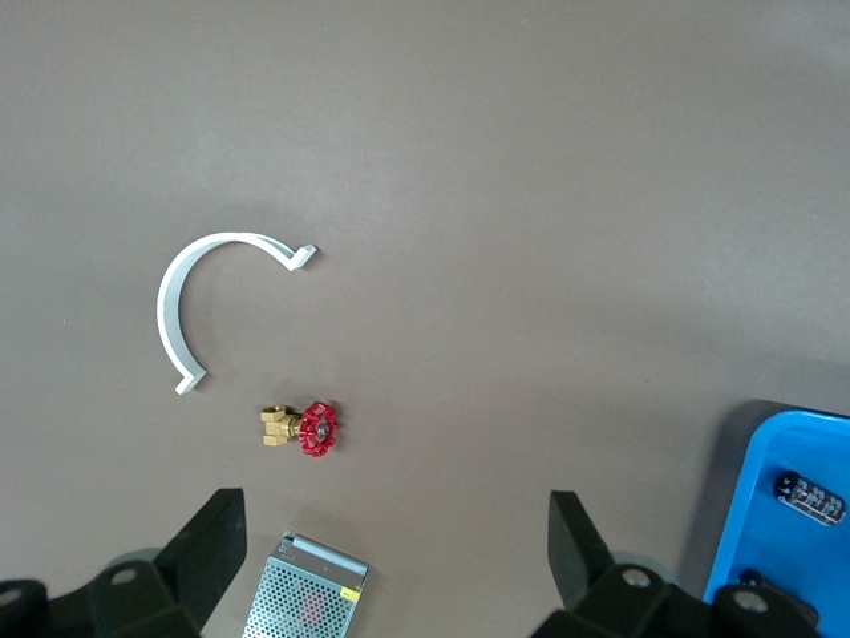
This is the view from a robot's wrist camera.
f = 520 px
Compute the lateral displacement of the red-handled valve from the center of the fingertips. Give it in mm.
left by 95
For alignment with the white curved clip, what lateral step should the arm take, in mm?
left by 119
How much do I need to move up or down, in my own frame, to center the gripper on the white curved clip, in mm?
up by 96
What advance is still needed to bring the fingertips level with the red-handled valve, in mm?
310
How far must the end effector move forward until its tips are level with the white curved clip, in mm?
320
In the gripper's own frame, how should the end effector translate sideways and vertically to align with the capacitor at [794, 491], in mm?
right by 325 / down by 105
